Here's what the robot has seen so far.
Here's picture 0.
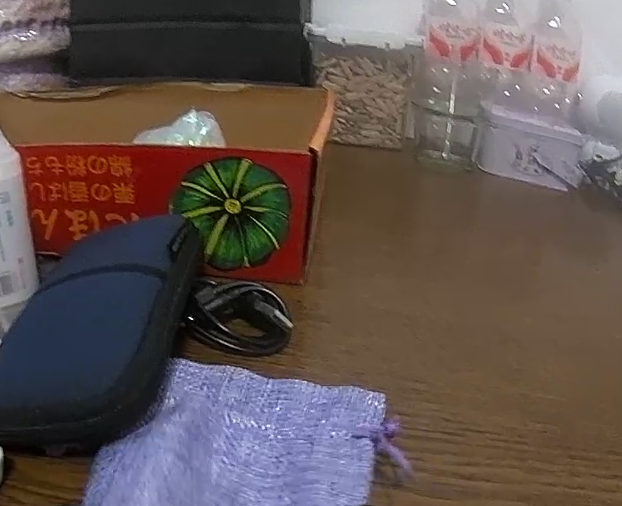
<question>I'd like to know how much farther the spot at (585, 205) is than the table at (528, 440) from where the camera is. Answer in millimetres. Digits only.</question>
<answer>323</answer>
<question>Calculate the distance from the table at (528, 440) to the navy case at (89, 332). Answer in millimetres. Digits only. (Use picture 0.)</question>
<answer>168</answer>
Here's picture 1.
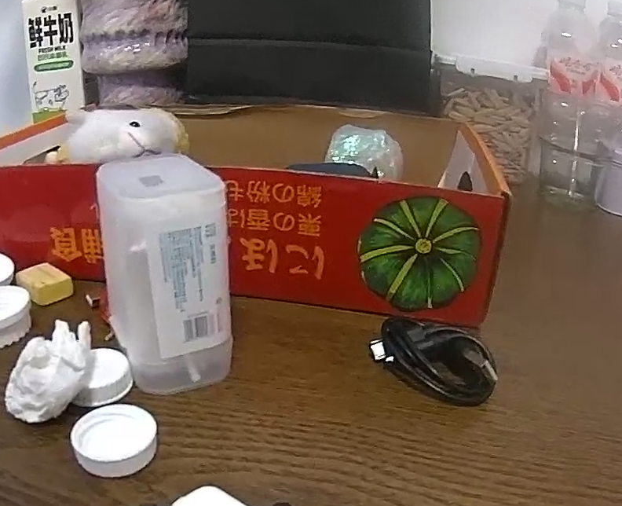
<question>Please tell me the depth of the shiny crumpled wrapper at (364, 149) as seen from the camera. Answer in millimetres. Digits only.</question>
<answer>436</answer>
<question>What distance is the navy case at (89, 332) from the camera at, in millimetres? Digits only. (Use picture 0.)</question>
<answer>185</answer>
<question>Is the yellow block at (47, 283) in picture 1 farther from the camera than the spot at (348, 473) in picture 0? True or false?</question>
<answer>true</answer>
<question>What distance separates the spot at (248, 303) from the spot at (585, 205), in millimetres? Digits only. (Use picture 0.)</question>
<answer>414</answer>
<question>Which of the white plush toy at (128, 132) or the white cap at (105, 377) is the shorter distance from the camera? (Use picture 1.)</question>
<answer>white cap</answer>
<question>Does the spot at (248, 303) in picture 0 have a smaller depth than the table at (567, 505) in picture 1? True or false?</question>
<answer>false</answer>
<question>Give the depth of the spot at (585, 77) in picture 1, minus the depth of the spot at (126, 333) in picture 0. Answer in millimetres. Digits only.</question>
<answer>390</answer>
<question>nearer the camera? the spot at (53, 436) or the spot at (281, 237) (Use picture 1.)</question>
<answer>spot at (53, 436)</answer>
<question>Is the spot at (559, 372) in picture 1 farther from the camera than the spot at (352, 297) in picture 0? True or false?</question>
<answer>false</answer>
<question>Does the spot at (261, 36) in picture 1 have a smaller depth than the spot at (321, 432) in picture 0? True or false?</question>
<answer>false</answer>
